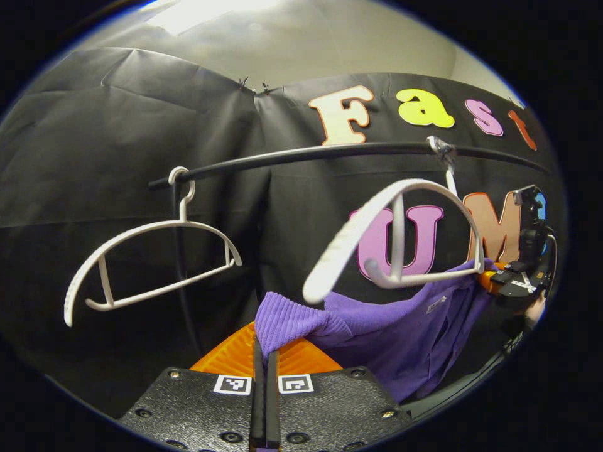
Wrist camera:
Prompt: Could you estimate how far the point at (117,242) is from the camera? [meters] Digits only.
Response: 0.124

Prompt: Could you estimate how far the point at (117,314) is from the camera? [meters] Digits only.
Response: 0.230

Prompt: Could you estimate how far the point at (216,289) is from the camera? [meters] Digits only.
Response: 0.490

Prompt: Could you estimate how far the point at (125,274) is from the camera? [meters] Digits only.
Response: 0.250

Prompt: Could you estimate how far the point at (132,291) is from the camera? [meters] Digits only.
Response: 0.257

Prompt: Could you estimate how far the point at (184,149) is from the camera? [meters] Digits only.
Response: 0.415

